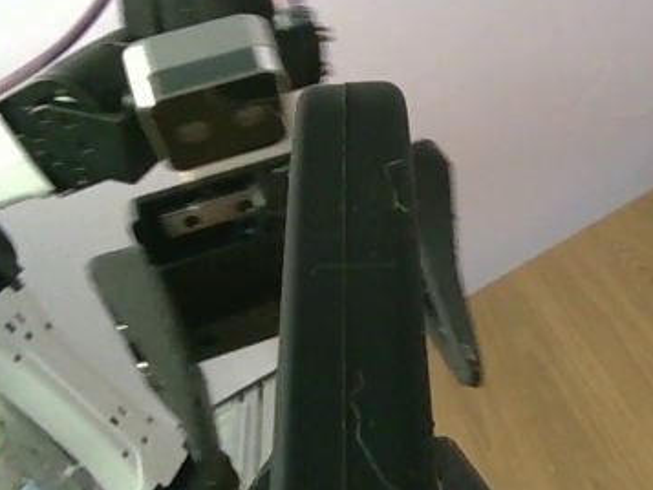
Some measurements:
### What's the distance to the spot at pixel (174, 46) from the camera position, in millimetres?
210 mm

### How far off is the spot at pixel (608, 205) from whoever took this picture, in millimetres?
861 mm

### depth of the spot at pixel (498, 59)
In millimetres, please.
789 mm

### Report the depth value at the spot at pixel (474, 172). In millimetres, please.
838 mm

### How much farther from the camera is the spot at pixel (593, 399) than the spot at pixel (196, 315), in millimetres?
317 mm

